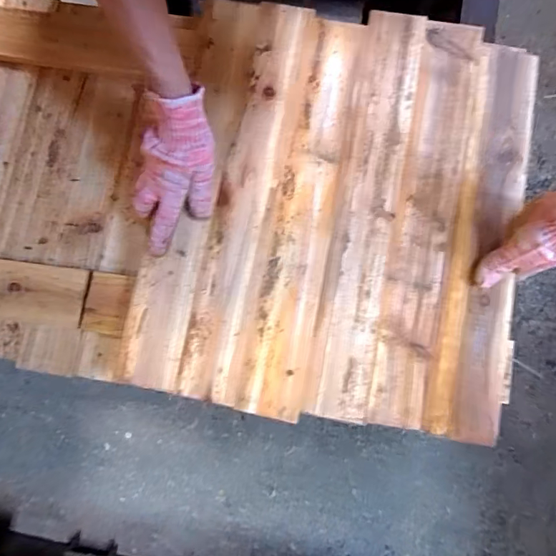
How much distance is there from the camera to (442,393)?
467mm

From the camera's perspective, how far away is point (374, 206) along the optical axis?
483 millimetres

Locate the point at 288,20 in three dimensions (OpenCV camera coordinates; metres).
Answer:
(0.014, -0.333, 0.506)

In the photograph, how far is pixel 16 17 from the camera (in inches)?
21.04

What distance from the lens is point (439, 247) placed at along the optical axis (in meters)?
0.48

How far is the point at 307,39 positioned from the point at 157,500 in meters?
0.74

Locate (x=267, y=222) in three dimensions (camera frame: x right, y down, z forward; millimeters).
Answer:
(-11, -67, 492)

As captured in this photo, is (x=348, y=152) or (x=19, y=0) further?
(x=19, y=0)

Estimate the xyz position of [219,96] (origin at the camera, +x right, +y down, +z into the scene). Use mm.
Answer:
(-72, -227, 501)

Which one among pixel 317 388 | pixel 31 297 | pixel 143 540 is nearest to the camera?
pixel 317 388

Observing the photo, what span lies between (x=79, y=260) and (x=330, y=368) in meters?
0.34

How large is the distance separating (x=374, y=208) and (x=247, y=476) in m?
0.51

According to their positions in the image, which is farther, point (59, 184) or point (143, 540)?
point (143, 540)

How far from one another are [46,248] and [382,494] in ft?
2.09

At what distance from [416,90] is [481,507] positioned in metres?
0.66

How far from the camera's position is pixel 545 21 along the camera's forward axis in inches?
30.27

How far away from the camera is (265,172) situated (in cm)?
49.6

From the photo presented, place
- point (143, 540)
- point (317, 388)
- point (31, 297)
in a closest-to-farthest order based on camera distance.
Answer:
point (317, 388) < point (31, 297) < point (143, 540)

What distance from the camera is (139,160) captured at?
0.55 m

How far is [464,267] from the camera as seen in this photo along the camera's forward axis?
0.47 m

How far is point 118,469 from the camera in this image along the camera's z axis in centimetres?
74.5

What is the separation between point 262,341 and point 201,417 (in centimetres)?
33.0

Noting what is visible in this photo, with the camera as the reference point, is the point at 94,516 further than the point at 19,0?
Yes
